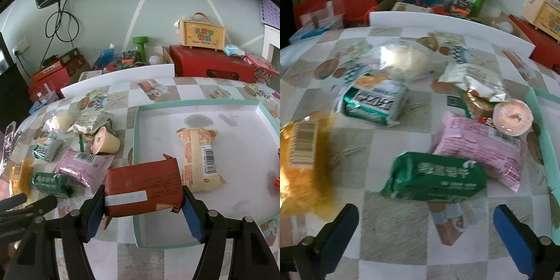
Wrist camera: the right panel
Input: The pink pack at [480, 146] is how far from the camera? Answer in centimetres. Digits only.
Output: 14.2
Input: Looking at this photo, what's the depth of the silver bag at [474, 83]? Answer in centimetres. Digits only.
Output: 17.5
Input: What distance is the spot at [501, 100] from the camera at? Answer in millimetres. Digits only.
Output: 171
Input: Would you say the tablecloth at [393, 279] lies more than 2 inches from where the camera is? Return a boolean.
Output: true
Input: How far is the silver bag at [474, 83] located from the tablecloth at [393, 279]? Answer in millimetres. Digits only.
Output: 216
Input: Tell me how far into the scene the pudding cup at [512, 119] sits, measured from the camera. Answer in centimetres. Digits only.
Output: 16.8
